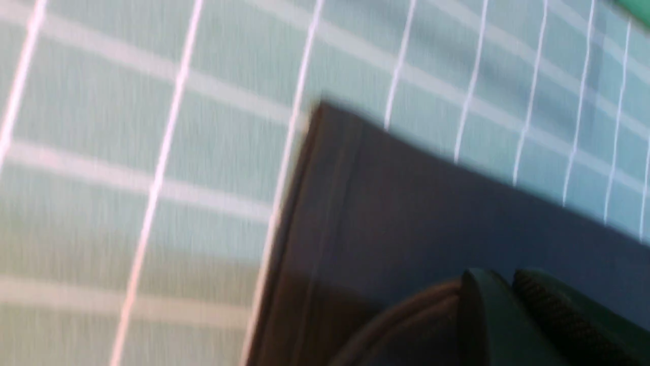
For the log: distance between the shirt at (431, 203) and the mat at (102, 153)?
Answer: around 15.1 centimetres
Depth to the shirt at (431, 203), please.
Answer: around 23.1 centimetres
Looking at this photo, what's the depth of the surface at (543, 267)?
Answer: around 27.8 centimetres
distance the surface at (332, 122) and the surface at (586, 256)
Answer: around 20.9 centimetres
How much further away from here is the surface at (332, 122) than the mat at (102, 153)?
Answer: around 4.4 centimetres
